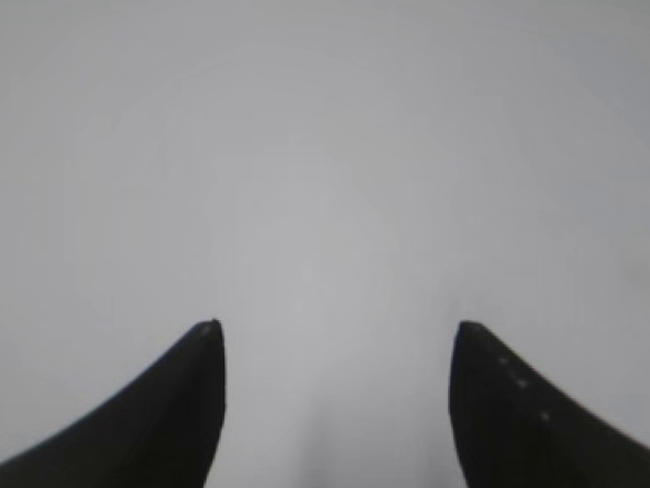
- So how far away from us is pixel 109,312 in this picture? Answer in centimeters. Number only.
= 31.5
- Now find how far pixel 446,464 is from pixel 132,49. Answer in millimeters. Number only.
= 318
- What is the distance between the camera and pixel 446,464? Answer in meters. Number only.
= 0.287
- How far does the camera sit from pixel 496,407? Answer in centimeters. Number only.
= 9.3
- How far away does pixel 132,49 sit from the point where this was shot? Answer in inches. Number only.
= 14.3
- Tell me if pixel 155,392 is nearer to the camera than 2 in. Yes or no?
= no
